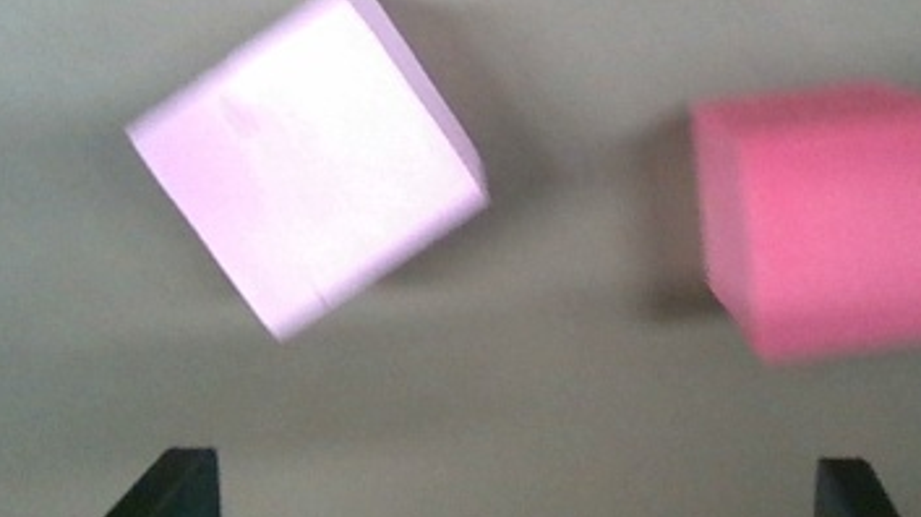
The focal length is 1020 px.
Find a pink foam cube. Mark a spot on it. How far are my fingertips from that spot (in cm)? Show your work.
Where the fingertips would meet: pixel (518, 509), depth: about 16.4 cm
Pink foam cube: pixel (317, 160), depth: about 23.8 cm
Forward = object depth - fingertip depth = 23.8 - 16.4 = 7.4 cm
Right of the fingertips: about -5.2 cm
Down from the fingertips: about -5.4 cm
Distance = sqrt(forward^2 + right^2 + down^2) = sqrt(7.4^2 + (-5.2)^2 + (-5.4)^2) = 10.5 cm
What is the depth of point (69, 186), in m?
0.29
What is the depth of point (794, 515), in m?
0.33
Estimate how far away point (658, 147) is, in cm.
30.9
